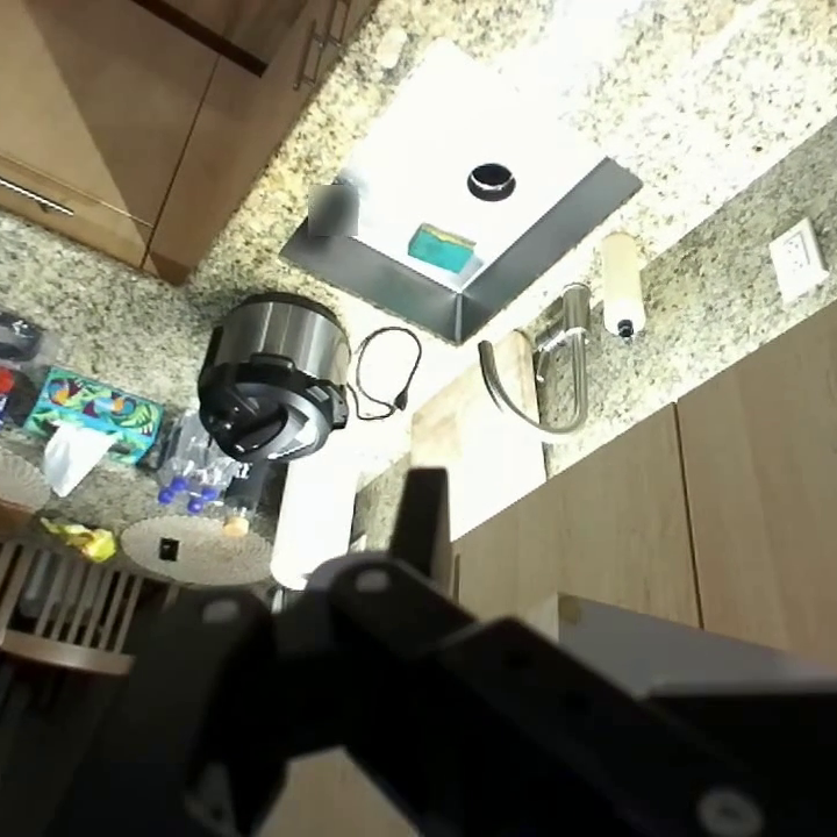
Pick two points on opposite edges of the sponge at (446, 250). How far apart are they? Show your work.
Physical span ≈ 11.4 cm
Edge pixels: (412, 237), (468, 259)
Span in the image = sqrt((468 - 412)^2 + (259 - 237)^2) = 60 px
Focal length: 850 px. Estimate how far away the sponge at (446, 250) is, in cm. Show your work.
Distance = focal length * physical span / span in the image = 850 * 11.4 / 60 = 161.5 cm
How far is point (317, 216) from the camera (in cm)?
154.3
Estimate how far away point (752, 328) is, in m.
1.194
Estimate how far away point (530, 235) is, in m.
1.573
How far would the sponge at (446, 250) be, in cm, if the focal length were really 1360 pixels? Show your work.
Distance = focal length * physical span / span in the image = 1360 * 11.4 / 60 = 258.4 cm
